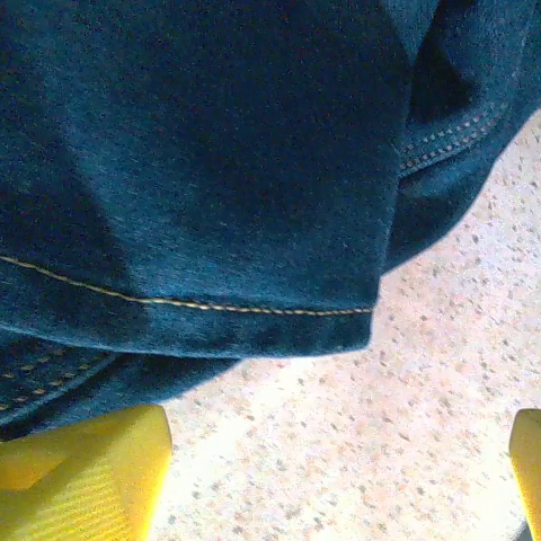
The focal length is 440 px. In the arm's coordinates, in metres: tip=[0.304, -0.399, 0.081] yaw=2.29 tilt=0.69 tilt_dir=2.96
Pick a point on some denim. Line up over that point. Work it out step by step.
Denim: at (203, 180)
Where the gripper would land: (234, 360)
Error right in the image ≈ -0.021 m
Error up in the image ≈ 0.055 m
Image right, in the arm's axes = (cos(yaw), sin(yaw)) = (cos(2.29), sin(2.29)) = (-0.659, 0.752)
Image up, in the arm's axes = (-sin(yaw), cos(yaw)) = (-0.752, -0.659)
Move = error right × image right + error up × image up = -0.021 × (-0.659, 0.752) + 0.055 × (-0.752, -0.659) = (-0.028, -0.052) m
Target = tip + move = (0.304, -0.399) + (-0.028, -0.052) = (0.276, -0.451) m
Distance to move = √((-0.028)² + (-0.052)²) = 0.059 m
Lined up already (within 0.02 m)? 0.059 ≥ 0.02, so no
